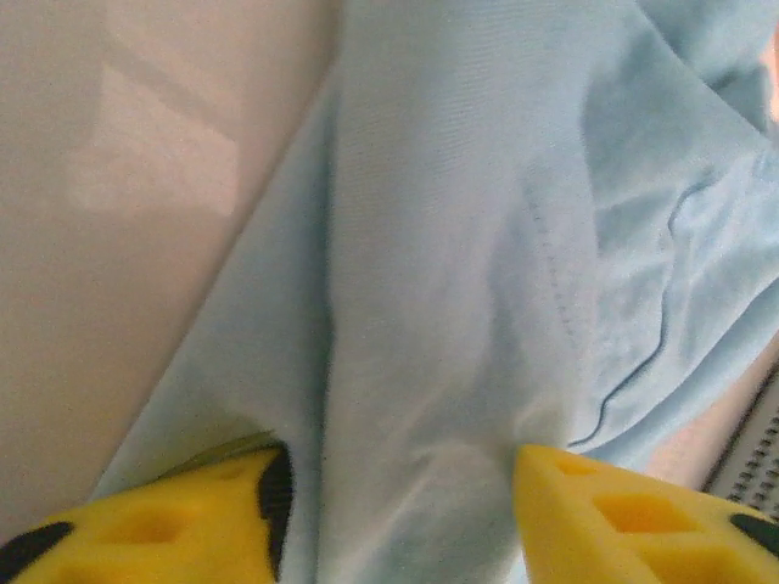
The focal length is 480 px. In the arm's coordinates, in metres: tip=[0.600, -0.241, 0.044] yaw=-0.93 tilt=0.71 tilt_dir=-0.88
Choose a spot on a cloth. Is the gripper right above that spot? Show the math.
Cloth: at (463, 243)
Where the gripper would land: (398, 469)
Error right in the image ≈ 0.014 m
Error up in the image ≈ 0.043 m
Image right, in the arm's axes = (cos(yaw), sin(yaw)) = (cos(-0.93), sin(-0.93)) = (0.598, -0.802)
Image up, in the arm's axes = (-sin(yaw), cos(yaw)) = (0.802, 0.598)
Move = error right × image right + error up × image up = 0.014 × (0.598, -0.802) + 0.043 × (0.802, 0.598) = (0.043, 0.014) m
New position = tip + move = (0.600, -0.241) + (0.043, 0.014) = (0.643, -0.227) m
Distance to move = √(0.043² + 0.014²) = 0.045 m
Lined up (within 0.02 m)? 0.045 ≥ 0.02, so no
